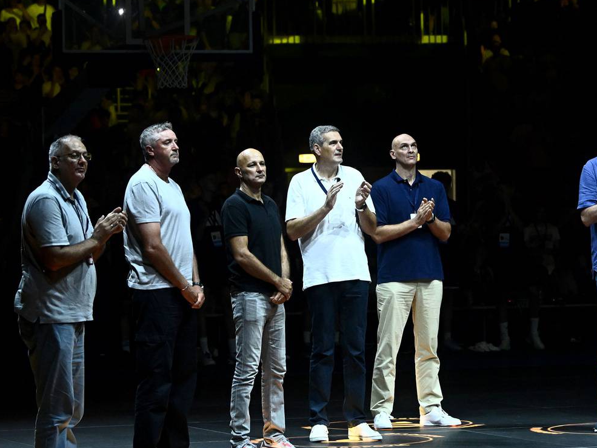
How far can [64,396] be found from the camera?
856 cm

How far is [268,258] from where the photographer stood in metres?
10.6

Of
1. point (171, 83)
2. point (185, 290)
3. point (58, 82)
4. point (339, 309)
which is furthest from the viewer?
point (58, 82)

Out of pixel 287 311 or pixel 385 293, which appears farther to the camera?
pixel 287 311

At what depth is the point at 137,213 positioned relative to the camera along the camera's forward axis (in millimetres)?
9351

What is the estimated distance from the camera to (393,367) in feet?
40.8

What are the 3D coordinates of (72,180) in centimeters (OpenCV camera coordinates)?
(-120, -23, 867)

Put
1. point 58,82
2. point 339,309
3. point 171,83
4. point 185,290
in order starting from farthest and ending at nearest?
1. point 58,82
2. point 171,83
3. point 339,309
4. point 185,290

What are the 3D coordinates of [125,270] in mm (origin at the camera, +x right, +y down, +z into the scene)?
(-1995, 530, 18803)

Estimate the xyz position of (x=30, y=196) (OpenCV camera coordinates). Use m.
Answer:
(-1.38, -0.14, 8.43)

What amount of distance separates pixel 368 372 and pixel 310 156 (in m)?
5.68

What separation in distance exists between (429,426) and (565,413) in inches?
53.3

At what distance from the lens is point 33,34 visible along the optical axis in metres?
21.7

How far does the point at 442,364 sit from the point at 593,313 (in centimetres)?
324

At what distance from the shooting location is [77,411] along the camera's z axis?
8668mm

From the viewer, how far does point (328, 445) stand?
1141 centimetres

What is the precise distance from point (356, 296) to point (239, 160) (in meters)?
1.63

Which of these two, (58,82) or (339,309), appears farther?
(58,82)

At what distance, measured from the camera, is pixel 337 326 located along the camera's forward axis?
19.7m

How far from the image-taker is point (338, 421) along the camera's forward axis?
13025mm

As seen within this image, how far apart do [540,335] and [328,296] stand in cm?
927

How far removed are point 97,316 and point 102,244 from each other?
10428mm

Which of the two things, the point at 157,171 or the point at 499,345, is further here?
the point at 499,345
